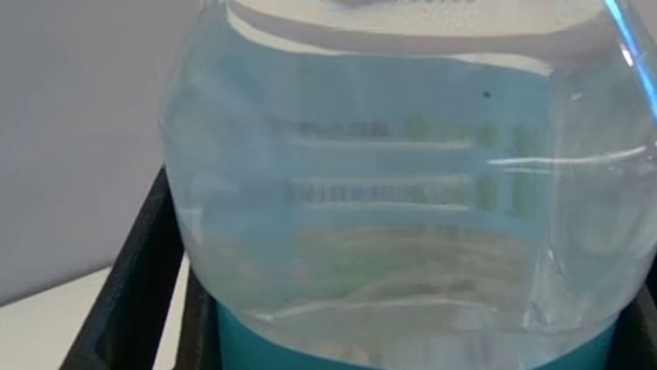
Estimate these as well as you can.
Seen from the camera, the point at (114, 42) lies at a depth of 0.251 m.
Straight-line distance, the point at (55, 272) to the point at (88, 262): 0.012 m.
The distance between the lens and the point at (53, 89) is 0.248 m.
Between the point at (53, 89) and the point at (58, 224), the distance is 0.053 m.
